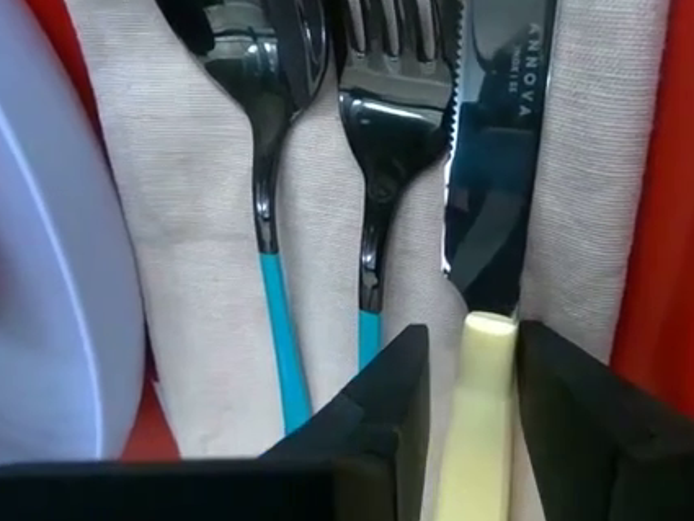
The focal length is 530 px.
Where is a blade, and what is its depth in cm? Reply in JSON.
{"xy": [510, 13], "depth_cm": 8.2}
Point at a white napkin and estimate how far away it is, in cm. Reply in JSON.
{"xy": [172, 120], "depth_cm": 12.0}
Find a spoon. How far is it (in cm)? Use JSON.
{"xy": [240, 4], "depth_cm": 9.6}
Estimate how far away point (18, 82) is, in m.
0.111
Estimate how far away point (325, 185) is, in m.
0.111
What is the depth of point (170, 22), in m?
0.105
